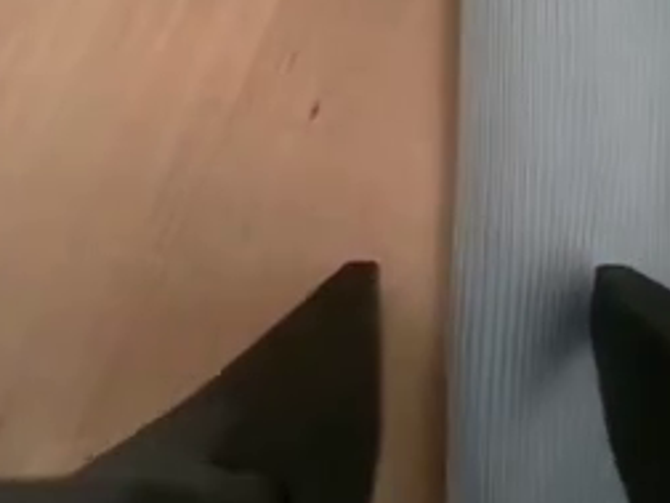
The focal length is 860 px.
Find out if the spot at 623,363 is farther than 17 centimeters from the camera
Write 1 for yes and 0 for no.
0

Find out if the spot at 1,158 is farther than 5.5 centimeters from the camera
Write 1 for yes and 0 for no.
1

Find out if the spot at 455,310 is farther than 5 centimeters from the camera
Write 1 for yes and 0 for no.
1

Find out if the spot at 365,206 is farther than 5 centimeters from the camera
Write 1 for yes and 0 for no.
1

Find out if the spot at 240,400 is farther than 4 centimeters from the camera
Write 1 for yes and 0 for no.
1

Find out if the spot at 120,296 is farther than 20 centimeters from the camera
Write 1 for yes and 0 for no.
0

